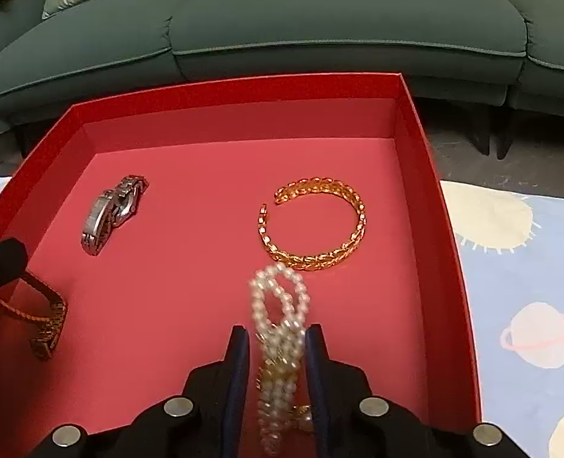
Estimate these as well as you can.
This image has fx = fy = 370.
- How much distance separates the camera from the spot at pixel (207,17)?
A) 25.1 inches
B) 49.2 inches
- A
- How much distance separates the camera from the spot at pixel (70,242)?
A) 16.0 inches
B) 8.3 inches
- B
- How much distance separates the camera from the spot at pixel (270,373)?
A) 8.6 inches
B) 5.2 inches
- B
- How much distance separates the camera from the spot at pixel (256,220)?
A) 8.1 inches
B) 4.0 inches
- A
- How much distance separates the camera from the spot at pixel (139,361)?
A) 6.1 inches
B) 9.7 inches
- A
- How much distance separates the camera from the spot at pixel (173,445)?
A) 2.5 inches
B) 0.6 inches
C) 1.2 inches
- A
